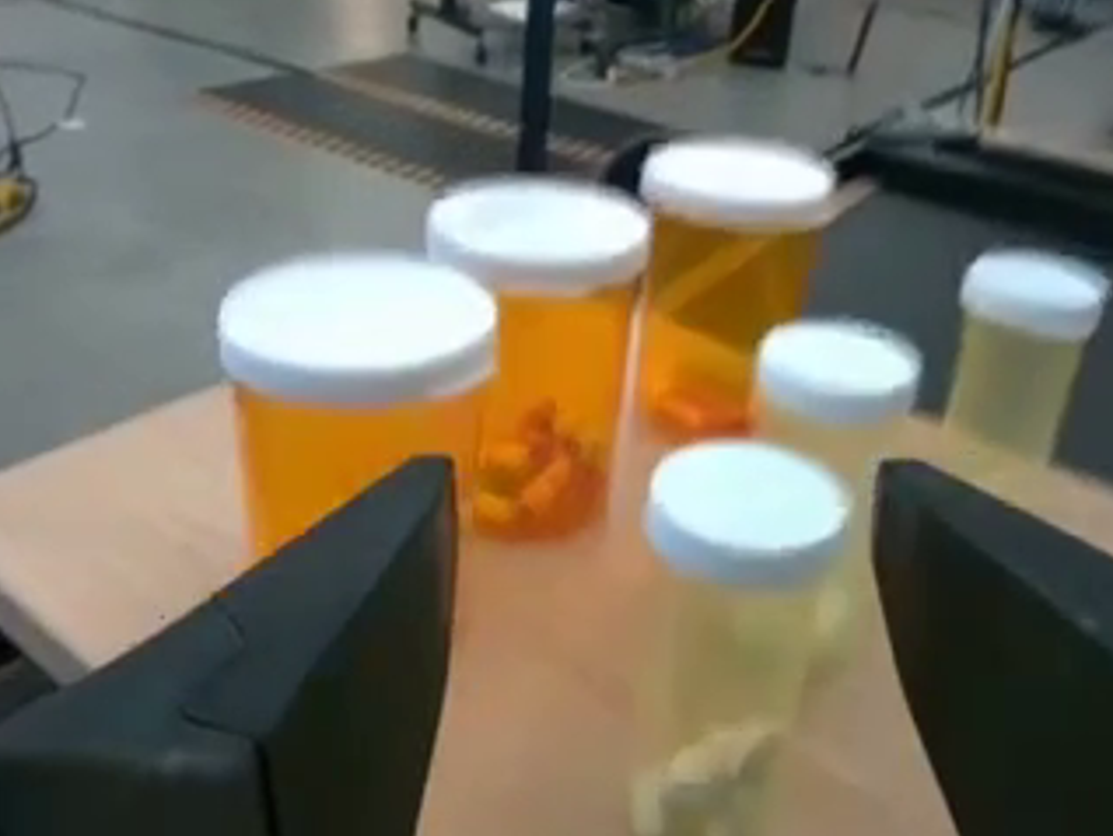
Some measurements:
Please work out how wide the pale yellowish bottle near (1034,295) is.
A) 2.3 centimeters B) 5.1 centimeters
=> A
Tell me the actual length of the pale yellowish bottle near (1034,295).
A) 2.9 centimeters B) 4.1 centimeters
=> B
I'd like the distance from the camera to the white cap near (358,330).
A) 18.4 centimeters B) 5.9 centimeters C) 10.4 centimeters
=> A
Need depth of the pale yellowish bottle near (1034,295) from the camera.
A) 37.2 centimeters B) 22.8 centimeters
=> B
